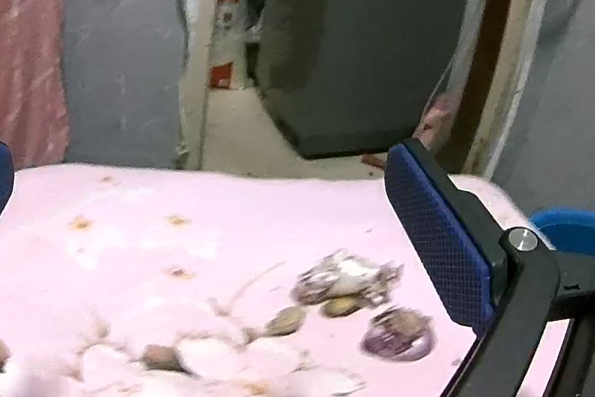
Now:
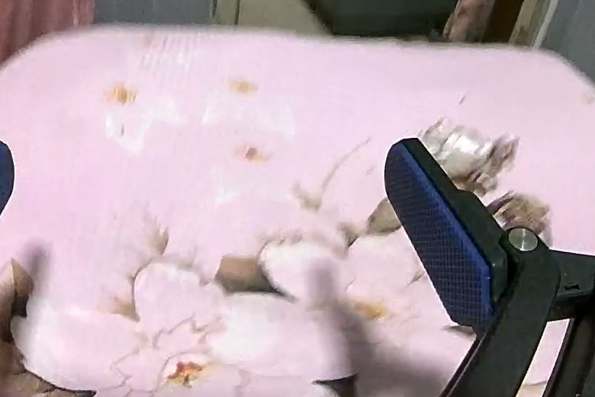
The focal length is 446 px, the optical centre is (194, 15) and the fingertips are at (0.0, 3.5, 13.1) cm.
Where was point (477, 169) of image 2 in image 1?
[366, 288]
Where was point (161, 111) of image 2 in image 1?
[111, 238]
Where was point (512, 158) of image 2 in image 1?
[398, 279]
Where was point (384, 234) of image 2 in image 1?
[278, 336]
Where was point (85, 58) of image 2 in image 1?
[54, 190]
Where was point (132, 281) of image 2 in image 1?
[79, 355]
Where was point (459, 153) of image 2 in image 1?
[346, 276]
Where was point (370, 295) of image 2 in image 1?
[258, 379]
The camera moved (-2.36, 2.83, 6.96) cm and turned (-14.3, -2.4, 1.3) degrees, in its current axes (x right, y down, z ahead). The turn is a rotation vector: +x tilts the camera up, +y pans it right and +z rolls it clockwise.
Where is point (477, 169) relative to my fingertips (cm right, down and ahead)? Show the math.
In image 1: (366, 288)
Lens distortion: too large to triangulate
Estimated depth ≈ 18.2 cm
Right of the camera ≈ 14.2 cm
Down from the camera ≈ 7.7 cm
From the fingertips = (right, down, depth) - fingertips = (14.2, 7.7, 18.2) - (0.0, 3.5, 13.1) = (14.2, 4.2, 5.1) cm
Would closing now pinch that exact spot? no
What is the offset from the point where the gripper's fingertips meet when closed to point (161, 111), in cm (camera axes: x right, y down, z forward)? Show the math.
In image 1: (111, 238)
Lens distortion: too large to triangulate
Estimated depth ≈ 22.2 cm
Right of the camera = (x - centre x) · depth / focal length = (161 - 194) · 22.2 / 446 = -1.6 cm
Down from the camera = (y - centre y) · depth / focal length = (111 - 15) · 22.2 / 446 = 4.8 cm
From the fingertips = (right, down, depth) - fingertips = (-1.6, 4.8, 22.2) - (0.0, 3.5, 13.1) = (-1.6, 1.3, 9.1) cm
Would closing now pinch that exact spot? no
